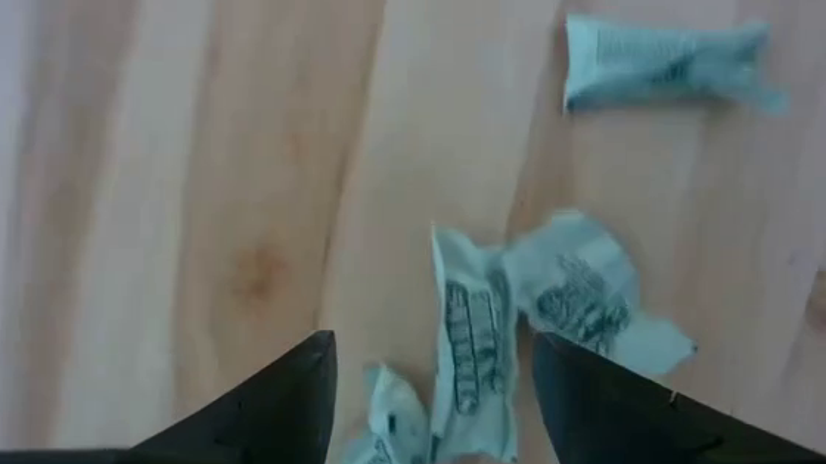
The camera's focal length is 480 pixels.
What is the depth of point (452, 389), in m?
0.126
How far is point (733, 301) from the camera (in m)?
0.135
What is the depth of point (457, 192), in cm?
12.8
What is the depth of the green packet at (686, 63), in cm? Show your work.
True span ≈ 4.6 cm
Edge pixels: (570, 63), (759, 64)
Span in pixels = √((759 - 570)² + (64 - 63)²) = 189 px
Distance = focal length · true span / span in pixels = 480 · 4.6 / 189 = 11.7 cm
